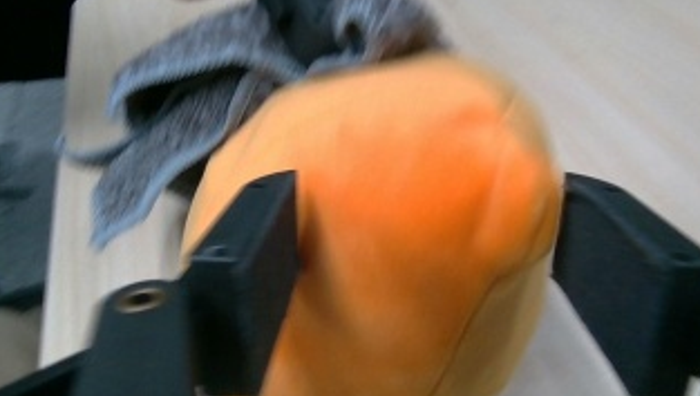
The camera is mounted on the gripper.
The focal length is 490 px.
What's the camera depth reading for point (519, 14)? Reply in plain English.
Maybe 0.354 meters.
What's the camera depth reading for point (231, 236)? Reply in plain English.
Maybe 0.074 meters.
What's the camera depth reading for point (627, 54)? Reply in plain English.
Maybe 0.309 meters.
